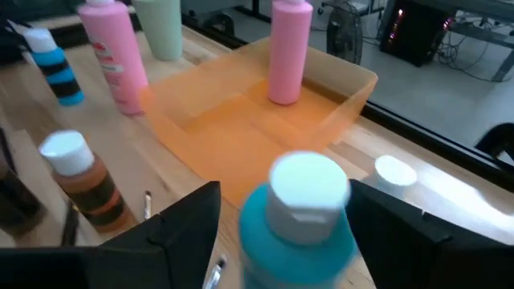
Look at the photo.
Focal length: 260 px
### What's the forward offset of the translucent orange tray located at (223, 128) from the fingertips along the tool axis? (Unit: millimetres) Reply in plain English.
Something like 244mm.

### What's the forward offset of the pink bottle located at (104, 13) from the fingertips along the tool axis? (Unit: millimetres) Reply in plain English.
Something like 213mm.

### Looking at this frame, how far are the fingertips from the teal bottle located at (299, 246)? (Unit: millimetres) Reply in plain English.
approx 24mm

### Distance, please: fingertips to the white cap located at (309, 185). (Unit: millimetres) Reply in plain English.
Around 20mm, I'd say.

### What's the horizontal offset of the translucent orange tray located at (223, 128) from the tool tip in this view? (Unit: millimetres) Reply in plain English.
Should be 63mm left.

### The pink bottle located at (104, 13) is on the left or the right of the end effector? Reply in plain English.
left

